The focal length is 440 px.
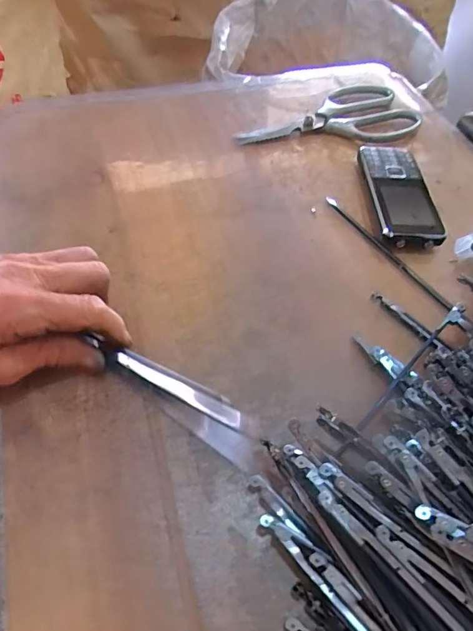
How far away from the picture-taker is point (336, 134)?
456 mm

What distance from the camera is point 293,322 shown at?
1.041 feet

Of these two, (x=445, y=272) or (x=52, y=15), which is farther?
(x=52, y=15)

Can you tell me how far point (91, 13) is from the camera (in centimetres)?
70.7

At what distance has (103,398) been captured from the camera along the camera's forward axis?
10.81 inches

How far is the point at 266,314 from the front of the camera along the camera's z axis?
0.319m

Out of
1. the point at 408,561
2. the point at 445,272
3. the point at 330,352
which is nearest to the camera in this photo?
the point at 408,561

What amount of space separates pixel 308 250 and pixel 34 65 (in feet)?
1.999

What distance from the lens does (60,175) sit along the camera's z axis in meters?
0.390

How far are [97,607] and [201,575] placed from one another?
0.051 meters

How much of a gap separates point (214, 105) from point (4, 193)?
0.227 meters

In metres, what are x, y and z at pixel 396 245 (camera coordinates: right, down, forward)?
(0.130, -0.056, 0.358)

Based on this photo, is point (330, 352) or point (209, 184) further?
point (209, 184)

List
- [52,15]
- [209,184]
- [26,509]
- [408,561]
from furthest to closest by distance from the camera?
[52,15] > [209,184] > [26,509] > [408,561]

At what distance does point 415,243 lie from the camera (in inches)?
14.10

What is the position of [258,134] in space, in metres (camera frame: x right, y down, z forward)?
(0.022, -0.183, 0.448)

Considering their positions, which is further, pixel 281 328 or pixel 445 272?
pixel 445 272

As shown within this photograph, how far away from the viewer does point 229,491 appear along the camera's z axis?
0.246 meters

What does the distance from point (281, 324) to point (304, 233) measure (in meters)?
0.098

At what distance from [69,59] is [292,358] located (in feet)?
2.487

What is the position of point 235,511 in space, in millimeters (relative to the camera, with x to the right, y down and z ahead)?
(-1, 107, 240)

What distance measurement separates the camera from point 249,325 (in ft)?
1.033

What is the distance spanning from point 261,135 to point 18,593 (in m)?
0.415
